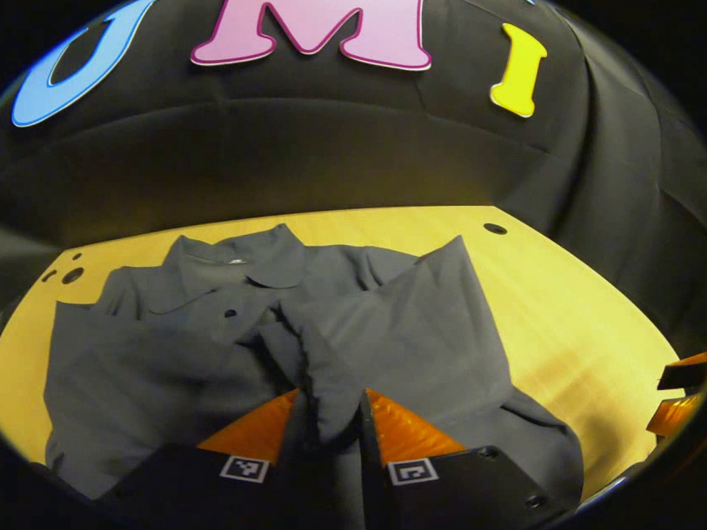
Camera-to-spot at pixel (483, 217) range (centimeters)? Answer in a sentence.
The range from the camera to the spot at pixel (483, 217) is 55.2 cm.

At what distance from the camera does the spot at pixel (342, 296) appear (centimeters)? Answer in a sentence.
From the viewpoint of this photo, the spot at pixel (342, 296) is 28.9 cm away.

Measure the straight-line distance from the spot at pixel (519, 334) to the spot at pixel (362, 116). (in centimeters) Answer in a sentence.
A straight line from the spot at pixel (519, 334) to the spot at pixel (362, 116) would be 41.3 cm long.

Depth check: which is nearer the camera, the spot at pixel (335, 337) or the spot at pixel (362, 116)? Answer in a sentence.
Between the spot at pixel (335, 337) and the spot at pixel (362, 116), the one closer to the camera is the spot at pixel (335, 337).

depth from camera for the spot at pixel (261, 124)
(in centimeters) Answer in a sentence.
The range from the camera to the spot at pixel (261, 124) is 32.3 cm.

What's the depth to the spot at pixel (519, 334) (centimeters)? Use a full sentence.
The distance between the camera and the spot at pixel (519, 334) comes out to 27.4 cm.

